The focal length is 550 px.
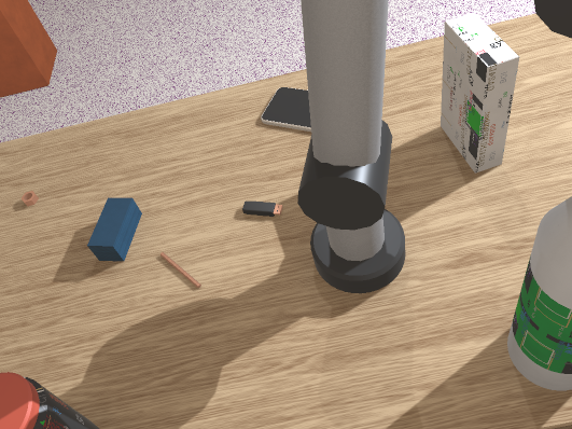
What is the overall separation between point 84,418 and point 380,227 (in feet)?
1.134

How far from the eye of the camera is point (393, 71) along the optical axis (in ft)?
2.702

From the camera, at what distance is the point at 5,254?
0.742 meters

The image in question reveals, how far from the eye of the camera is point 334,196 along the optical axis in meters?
0.492

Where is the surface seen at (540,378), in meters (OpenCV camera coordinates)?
(0.229, 0.147, 0.514)

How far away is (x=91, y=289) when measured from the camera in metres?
0.682

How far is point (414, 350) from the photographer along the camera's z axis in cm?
56.6

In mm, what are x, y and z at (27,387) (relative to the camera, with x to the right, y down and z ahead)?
(-212, 141, 456)

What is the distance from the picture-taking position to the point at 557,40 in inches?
31.50

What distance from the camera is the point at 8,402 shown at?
451mm

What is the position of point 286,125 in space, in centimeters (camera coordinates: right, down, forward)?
(0.0, -12.9, 78.7)

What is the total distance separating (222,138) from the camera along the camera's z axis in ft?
2.634

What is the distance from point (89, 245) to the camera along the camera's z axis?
0.679 m
